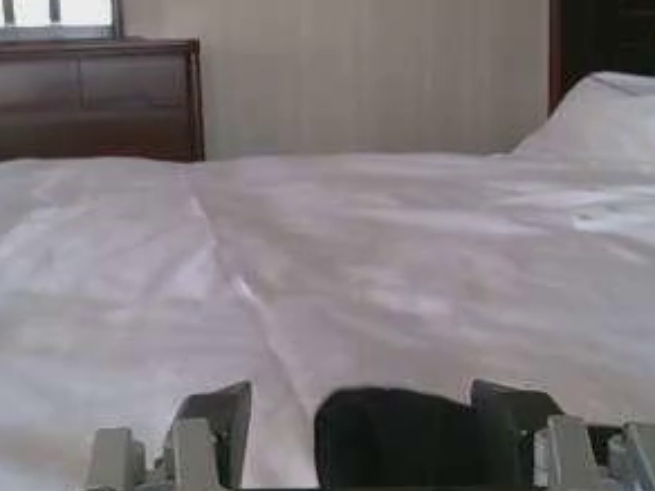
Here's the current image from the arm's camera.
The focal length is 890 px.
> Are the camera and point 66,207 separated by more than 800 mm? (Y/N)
Y
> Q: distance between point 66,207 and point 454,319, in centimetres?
Approximately 64.7 cm
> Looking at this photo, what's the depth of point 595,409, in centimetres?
Approximately 47.2 cm
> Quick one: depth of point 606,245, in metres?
Approximately 0.767 m
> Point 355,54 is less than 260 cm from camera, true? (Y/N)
N
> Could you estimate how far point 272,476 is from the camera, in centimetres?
Approximately 37.0 cm
